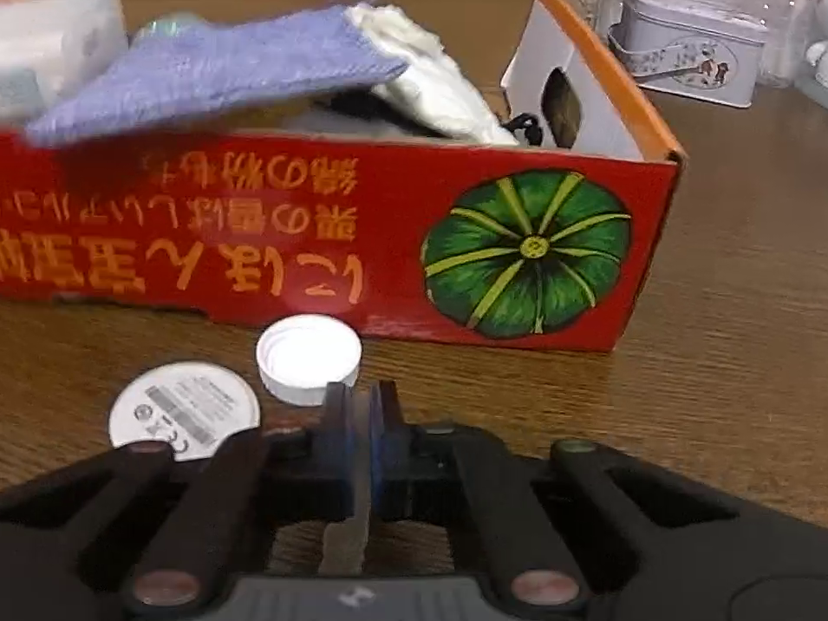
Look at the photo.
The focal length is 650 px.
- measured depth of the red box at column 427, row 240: 17.6 cm
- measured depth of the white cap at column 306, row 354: 18.2 cm
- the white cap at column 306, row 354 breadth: 2.9 cm
